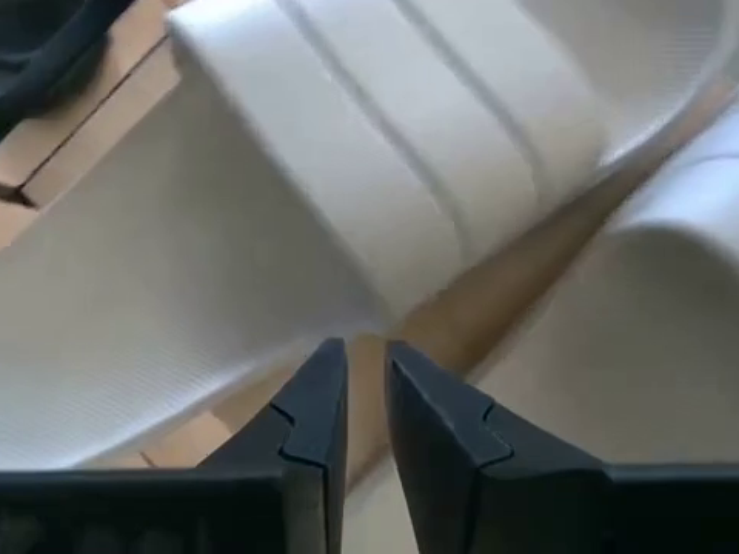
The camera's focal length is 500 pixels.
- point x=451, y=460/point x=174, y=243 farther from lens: Point x=174, y=243.
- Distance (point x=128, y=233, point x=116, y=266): 1.3 cm.
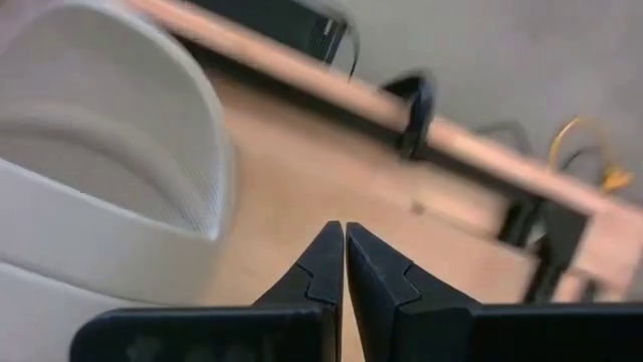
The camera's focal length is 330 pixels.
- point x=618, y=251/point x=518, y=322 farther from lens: Point x=618, y=251.
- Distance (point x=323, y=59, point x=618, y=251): 52.4 cm.
